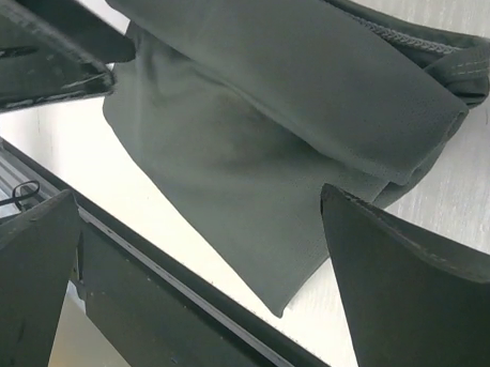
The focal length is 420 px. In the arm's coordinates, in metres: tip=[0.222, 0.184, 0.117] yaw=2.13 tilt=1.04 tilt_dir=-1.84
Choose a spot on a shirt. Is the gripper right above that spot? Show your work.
Shirt: at (279, 109)
Spot straight below the gripper: (335, 159)
Gap right in the image ~ -0.034 m
Gap up in the image ~ 0.023 m
Image right, in the arm's axes = (cos(yaw), sin(yaw)) = (cos(2.13), sin(2.13)) = (-0.531, 0.848)
Image up, in the arm's axes = (-sin(yaw), cos(yaw)) = (-0.848, -0.531)
Move = gap right * image right + gap up * image up = -0.034 * (-0.531, 0.848) + 0.023 * (-0.848, -0.531) = (-0.001, -0.041) m
Goal = tip + move = (0.222, 0.184) + (-0.001, -0.041) = (0.221, 0.143) m
Distance to move = sqrt((-0.001)**2 + (-0.041)**2) = 0.041 m
Lined up (within 0.02 m)? 0.041 >= 0.02, so no
